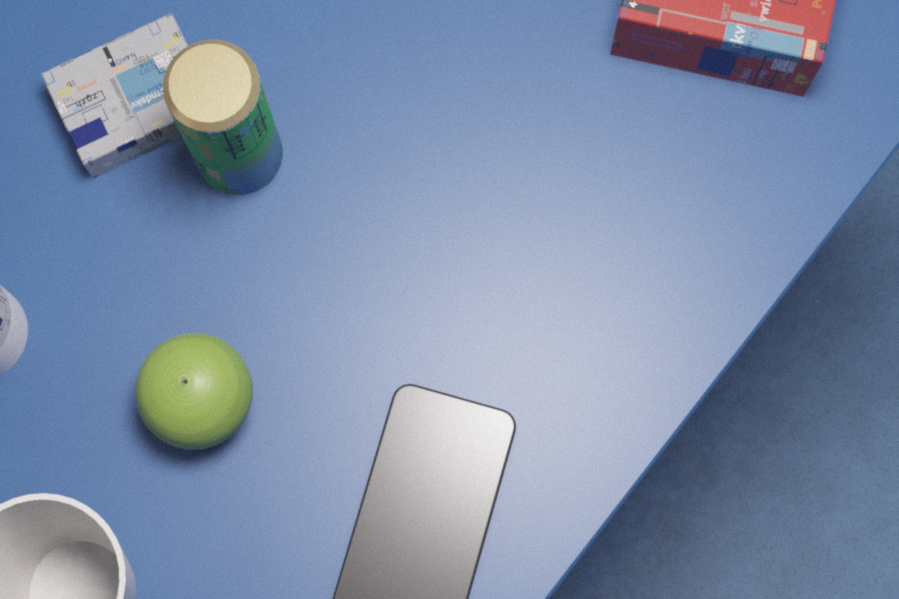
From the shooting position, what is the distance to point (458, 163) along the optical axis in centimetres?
109.3

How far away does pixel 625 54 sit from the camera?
1.100m

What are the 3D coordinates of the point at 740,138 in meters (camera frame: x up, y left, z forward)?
(0.100, -0.179, 1.094)

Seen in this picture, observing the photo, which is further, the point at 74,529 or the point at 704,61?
the point at 704,61

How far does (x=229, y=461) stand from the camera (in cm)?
105.4

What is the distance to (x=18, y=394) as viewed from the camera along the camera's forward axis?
3.490 feet

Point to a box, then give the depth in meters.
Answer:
(118, 96), 1.072 meters

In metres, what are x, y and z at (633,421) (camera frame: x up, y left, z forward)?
(-0.073, -0.110, 1.057)

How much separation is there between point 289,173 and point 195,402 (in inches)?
6.70

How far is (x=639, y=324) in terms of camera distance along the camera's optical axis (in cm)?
107.0

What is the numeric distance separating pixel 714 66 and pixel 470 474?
0.290 m

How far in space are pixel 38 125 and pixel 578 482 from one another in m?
0.399

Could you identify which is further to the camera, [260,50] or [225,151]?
[260,50]

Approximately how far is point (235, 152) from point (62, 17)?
0.627ft

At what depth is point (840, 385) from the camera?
1806mm

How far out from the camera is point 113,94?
107.2cm

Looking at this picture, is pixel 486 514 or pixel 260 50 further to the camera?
pixel 260 50

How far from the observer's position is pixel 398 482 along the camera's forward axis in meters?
1.042
